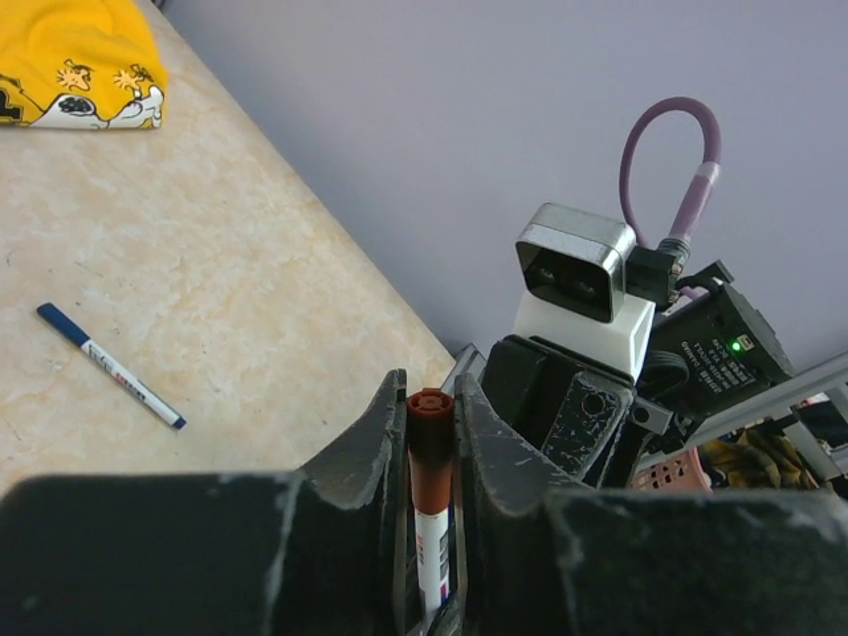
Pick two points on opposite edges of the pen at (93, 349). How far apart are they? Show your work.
Real size ~ 14.1 cm
Opposite edges: (41, 305), (182, 426)
Size in pixels = sqrt((182 - 41)**2 + (426 - 305)**2) = 186 px
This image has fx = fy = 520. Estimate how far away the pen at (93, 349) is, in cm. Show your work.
Distance from the camera = focal length * real size / size in pixels = 520 * 14.1 / 186 = 39.4 cm
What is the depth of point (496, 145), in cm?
70.4
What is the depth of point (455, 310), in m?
0.821
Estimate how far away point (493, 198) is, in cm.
73.3
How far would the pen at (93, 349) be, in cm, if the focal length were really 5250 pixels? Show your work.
Distance from the camera = focal length * real size / size in pixels = 5250 * 14.1 / 186 = 398.0 cm
